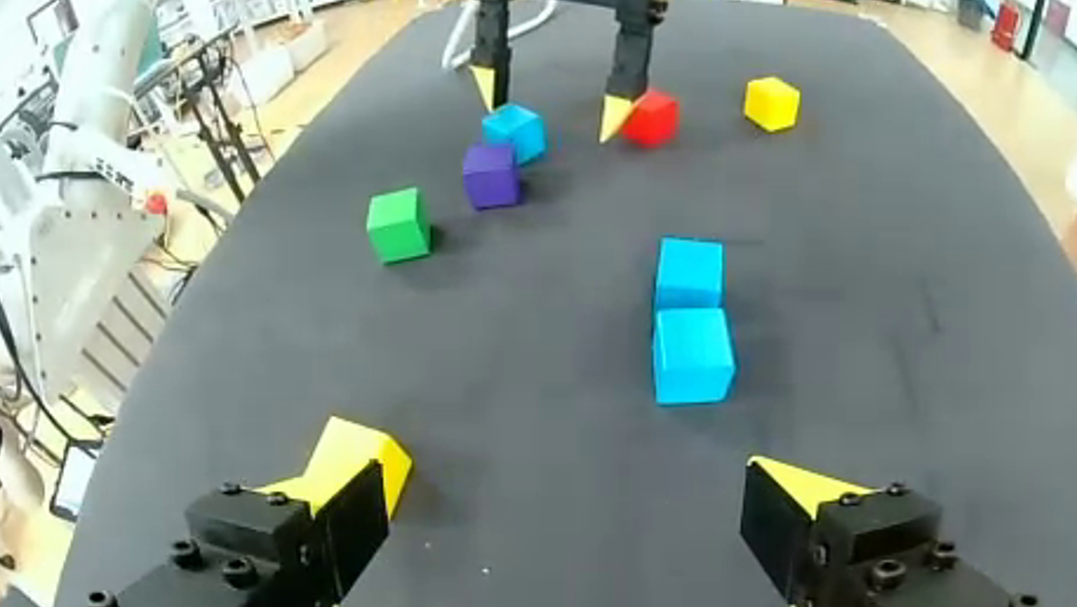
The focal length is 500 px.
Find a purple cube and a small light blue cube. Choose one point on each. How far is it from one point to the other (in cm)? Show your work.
Purple cube: pixel (490, 177), depth ~ 29.1 cm
Small light blue cube: pixel (511, 125), depth ~ 32.0 cm
Gap in the image plane ~ 4.4 cm
Depth gap = 32.0 - 29.1 = 2.9 cm
Distance = sqrt(gap in the image plane**2 + depth gap**2) = sqrt(4.4**2 + 2.9**2) = 5.3 cm
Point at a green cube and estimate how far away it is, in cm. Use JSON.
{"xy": [396, 215], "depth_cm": 26.5}
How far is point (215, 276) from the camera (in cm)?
28.9
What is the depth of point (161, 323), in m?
0.481
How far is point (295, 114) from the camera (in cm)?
218.7
